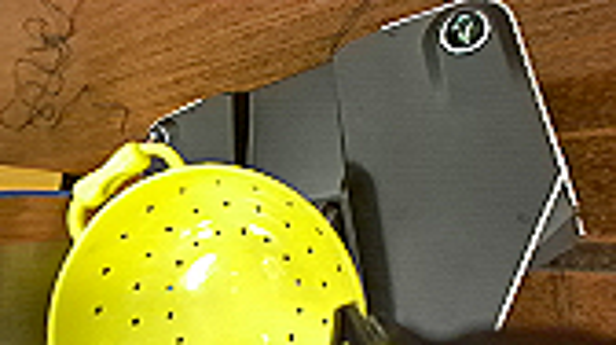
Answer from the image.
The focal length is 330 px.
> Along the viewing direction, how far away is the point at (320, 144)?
0.507m
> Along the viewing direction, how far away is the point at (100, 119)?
1.010m
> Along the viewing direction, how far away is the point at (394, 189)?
0.407m
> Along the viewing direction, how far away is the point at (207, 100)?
0.605m
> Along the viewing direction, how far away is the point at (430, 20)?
0.430m
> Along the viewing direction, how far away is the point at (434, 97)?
0.410m
